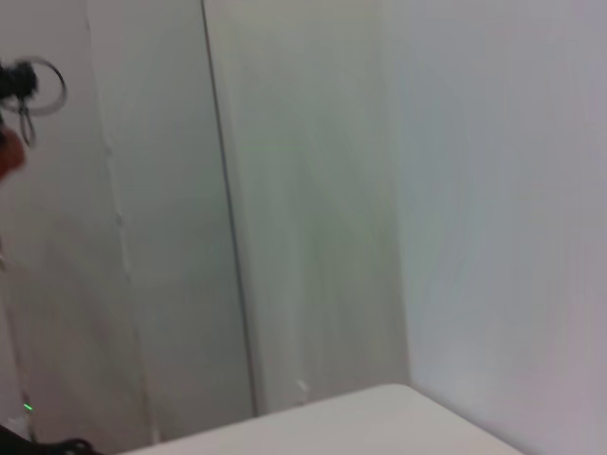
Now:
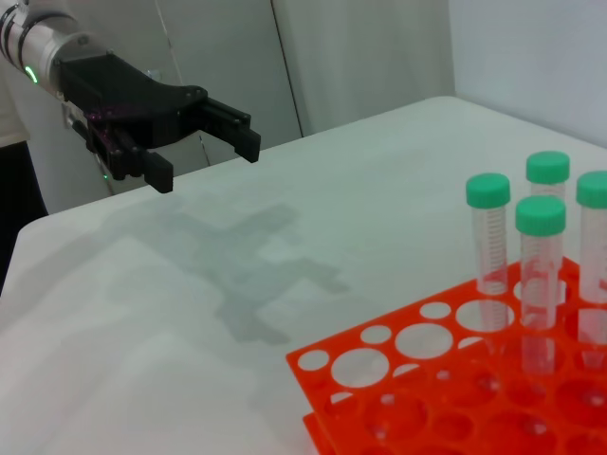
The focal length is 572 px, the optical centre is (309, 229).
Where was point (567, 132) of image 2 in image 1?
out of view
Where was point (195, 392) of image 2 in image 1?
out of view
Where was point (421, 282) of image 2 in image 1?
out of view
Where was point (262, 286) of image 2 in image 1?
out of view
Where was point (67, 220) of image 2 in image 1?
out of view
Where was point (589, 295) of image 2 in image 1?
out of view
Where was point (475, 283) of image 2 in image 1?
out of view
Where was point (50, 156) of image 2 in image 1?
out of view
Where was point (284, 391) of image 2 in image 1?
out of view
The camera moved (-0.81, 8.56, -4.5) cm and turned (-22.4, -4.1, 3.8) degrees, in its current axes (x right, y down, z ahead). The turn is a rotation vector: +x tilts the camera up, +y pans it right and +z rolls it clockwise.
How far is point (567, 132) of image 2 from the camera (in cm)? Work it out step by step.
Same point in image 1: out of view, so can't triangulate
Estimated depth ~ 65.5 cm
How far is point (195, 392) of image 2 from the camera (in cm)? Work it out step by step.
Same point in image 1: out of view, so can't triangulate
Estimated depth ~ 39.3 cm
